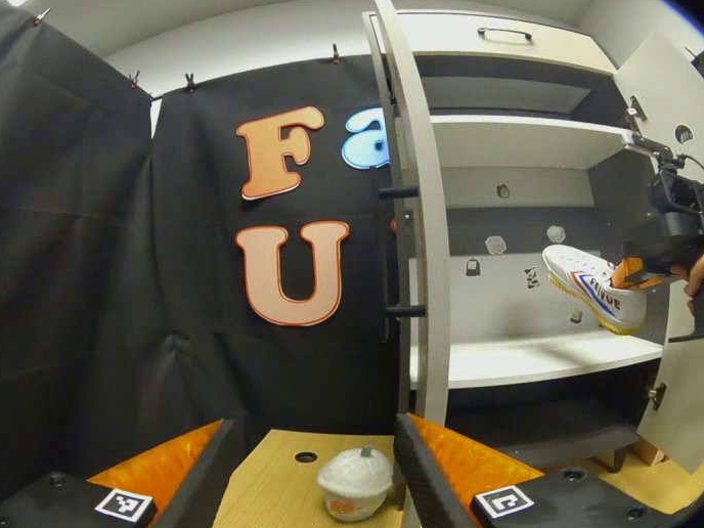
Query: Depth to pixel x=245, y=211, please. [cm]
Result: Around 87.0 centimeters
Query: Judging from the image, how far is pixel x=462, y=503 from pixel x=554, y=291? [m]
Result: Around 0.718 meters
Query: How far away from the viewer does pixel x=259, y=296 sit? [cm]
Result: Around 86.1 centimeters
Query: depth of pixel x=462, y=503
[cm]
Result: Around 6.7 centimeters
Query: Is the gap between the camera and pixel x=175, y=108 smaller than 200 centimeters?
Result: Yes
